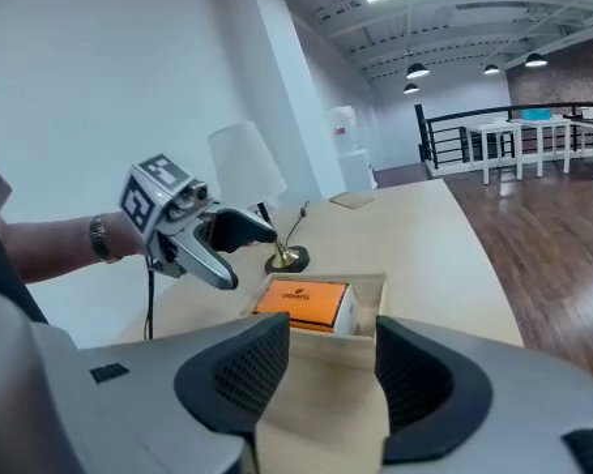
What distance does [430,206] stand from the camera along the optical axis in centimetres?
52.3

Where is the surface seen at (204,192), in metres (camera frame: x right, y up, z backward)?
(-0.128, 0.059, -0.266)

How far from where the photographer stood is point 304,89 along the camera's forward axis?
119.0 cm

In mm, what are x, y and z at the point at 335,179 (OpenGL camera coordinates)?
(296, 457, -1498)

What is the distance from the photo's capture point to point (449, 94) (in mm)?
2976

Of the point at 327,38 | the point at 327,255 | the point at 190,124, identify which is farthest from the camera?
the point at 327,38

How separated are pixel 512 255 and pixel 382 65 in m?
4.811

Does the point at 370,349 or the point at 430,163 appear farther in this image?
the point at 430,163

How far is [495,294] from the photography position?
21.3 centimetres

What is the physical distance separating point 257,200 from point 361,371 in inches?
13.97

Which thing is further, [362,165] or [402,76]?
[402,76]

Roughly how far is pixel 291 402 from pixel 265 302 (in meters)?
0.160

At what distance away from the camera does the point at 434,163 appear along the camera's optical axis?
92.18 inches

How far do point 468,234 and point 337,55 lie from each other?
4051 millimetres

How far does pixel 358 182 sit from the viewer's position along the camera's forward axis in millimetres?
1745

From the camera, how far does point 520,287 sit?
2.184ft

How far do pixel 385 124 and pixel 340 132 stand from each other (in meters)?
3.454

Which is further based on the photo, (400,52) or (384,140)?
(384,140)

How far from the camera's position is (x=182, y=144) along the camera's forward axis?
0.811 m

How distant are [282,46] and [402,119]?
13.571 ft

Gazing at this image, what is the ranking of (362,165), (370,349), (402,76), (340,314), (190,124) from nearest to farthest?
(370,349), (340,314), (190,124), (362,165), (402,76)

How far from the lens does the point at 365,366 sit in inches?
9.50

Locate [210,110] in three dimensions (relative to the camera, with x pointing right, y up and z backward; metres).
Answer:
(-0.475, 0.643, -0.914)
